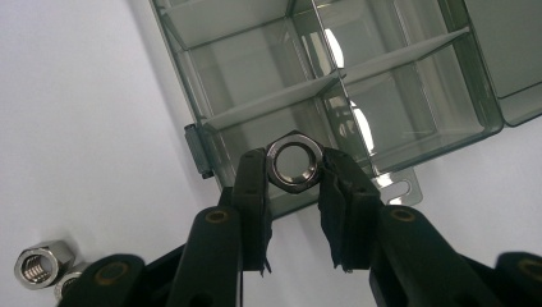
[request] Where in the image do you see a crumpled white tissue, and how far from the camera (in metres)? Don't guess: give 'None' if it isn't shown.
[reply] None
